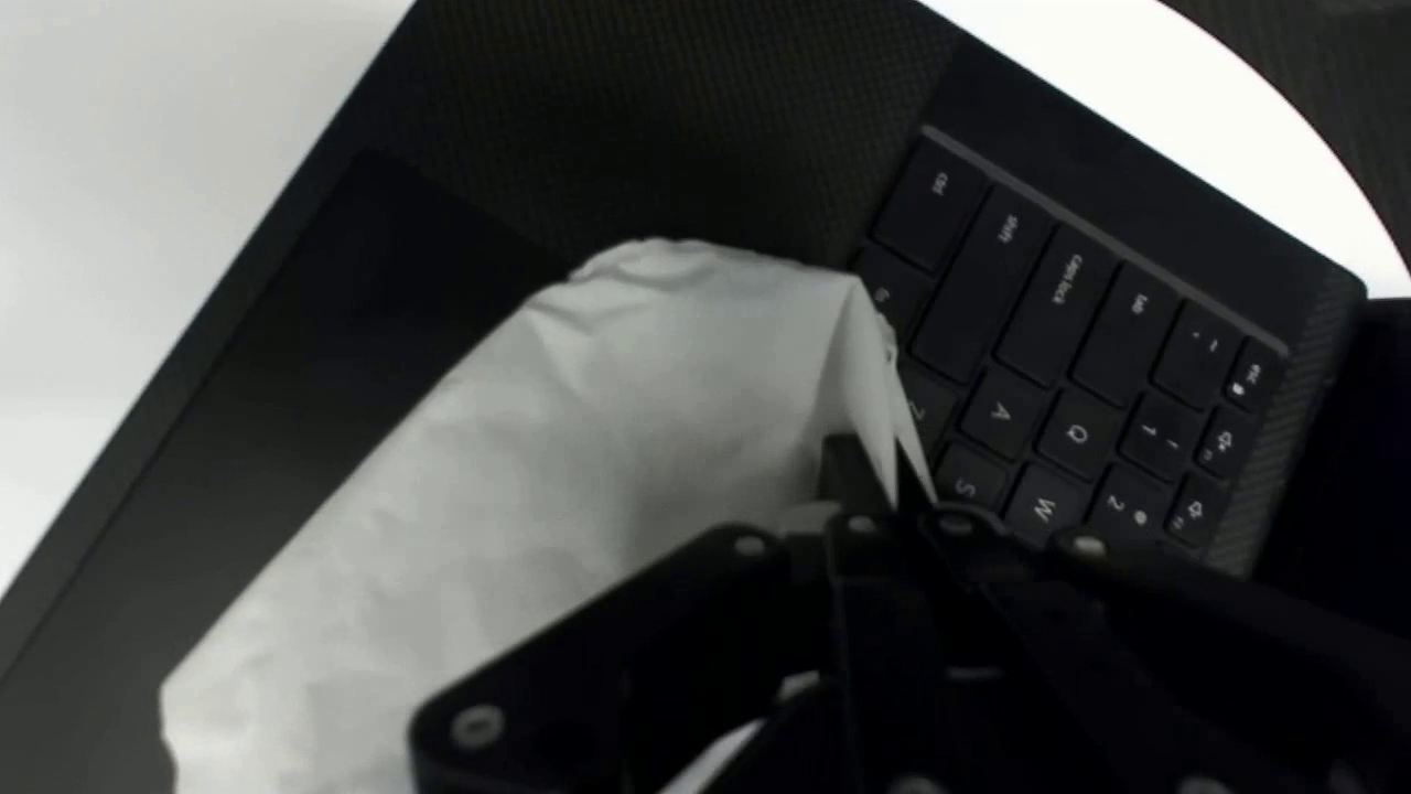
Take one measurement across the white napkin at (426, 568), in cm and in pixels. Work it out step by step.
Physical size ≈ 15.6 cm
Endpoints: (160, 720), (877, 311)
Apparent size = √((877 − 160)² + (720 − 311)²) = 825 px
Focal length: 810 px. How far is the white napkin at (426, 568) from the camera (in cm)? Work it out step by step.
Distance from the camera = focal length × physical size ÷ apparent size = 810 × 15.6 ÷ 825 = 15.3 cm
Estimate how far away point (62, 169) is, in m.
0.161
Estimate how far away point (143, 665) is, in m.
0.152
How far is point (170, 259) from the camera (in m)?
0.162
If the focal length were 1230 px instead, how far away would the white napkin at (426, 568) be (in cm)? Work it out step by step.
Distance from the camera = focal length × physical size ÷ apparent size = 1230 × 15.6 ÷ 825 = 23.3 cm
